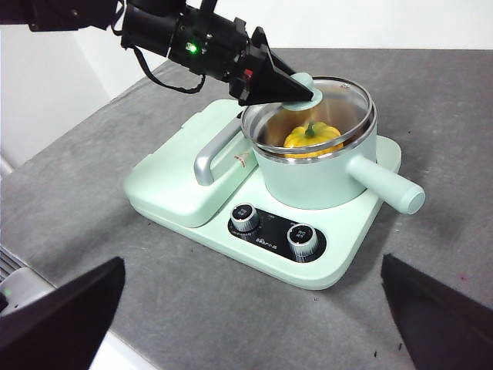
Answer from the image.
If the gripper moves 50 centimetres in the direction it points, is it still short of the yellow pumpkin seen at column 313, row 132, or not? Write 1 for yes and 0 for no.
0
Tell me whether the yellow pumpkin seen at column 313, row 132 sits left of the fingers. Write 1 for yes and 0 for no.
0
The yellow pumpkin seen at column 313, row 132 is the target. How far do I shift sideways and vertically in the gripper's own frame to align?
right: 8.1 centimetres; down: 3.1 centimetres
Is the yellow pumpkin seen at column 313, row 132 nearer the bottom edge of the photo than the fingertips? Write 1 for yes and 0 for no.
0
